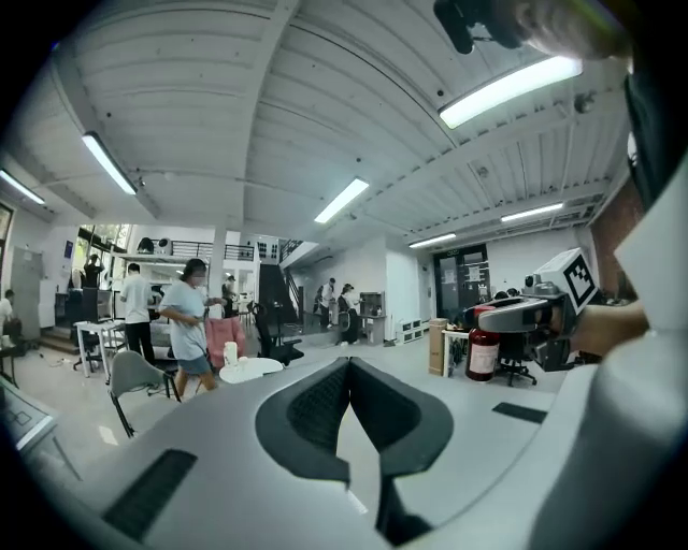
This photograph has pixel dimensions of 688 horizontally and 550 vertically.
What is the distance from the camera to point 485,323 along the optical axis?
17.1cm

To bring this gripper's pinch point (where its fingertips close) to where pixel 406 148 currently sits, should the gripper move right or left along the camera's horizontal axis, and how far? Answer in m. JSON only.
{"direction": "right", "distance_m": 0.683}

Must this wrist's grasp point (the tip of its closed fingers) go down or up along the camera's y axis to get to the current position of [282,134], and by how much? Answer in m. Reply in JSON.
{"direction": "up", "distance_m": 1.567}

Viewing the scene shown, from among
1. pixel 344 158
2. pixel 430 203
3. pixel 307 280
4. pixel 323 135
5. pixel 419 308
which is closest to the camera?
pixel 323 135

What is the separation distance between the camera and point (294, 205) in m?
2.823

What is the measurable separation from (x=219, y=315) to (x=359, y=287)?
11.668 feet

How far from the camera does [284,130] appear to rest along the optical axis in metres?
1.289

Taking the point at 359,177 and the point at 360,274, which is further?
the point at 360,274

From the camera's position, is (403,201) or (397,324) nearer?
(403,201)

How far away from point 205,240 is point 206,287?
5850 mm

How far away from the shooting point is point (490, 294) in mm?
3890

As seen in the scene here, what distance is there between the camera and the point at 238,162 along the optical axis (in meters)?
1.429

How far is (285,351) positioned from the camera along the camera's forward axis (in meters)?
1.991

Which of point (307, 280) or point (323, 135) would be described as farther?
point (307, 280)

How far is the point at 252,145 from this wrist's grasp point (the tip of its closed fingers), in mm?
2301

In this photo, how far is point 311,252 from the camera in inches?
197.18

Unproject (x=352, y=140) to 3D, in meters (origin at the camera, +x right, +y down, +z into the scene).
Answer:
(0.049, -1.506, 1.481)

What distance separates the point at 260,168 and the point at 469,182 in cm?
304.6

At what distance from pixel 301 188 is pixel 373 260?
264.9 centimetres

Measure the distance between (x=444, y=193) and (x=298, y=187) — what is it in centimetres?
242.0

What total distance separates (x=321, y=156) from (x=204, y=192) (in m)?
2.109

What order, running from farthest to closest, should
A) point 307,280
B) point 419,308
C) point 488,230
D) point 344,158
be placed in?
point 307,280, point 419,308, point 488,230, point 344,158

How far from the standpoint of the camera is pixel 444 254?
16.988 feet

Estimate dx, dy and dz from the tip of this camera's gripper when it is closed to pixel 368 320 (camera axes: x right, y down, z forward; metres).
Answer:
(0.522, 1.079, 3.971)

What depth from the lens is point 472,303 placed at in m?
4.355

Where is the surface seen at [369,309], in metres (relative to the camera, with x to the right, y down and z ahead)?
(0.596, 0.915, 4.394)

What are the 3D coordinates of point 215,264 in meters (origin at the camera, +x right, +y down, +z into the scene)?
(-2.637, -0.240, 2.732)
